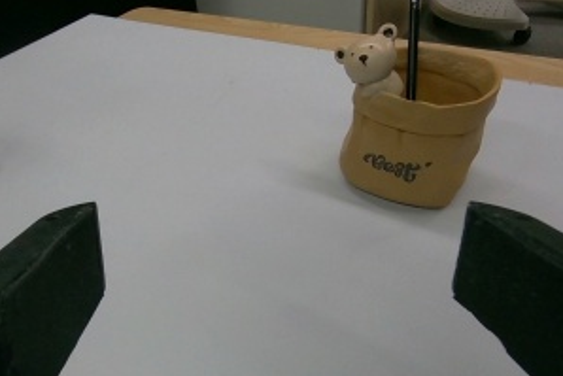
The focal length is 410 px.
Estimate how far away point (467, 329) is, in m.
0.20
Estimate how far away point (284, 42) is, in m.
0.52
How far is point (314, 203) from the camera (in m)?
0.28
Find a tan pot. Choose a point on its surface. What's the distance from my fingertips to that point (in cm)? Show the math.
Where the fingertips would meet: at (273, 218), depth ≈ 11.2 cm
Tan pot: at (412, 140), depth ≈ 22.7 cm
Ahead = object depth - fingertip depth = 22.7 - 11.2 = 11.5 cm
Right of the fingertips ≈ 8.7 cm
Down from the fingertips ≈ -3.6 cm
Distance = √(ahead² + right² + down²) = √(11.5² + 8.7² + (-3.6)²) = 14.9 cm
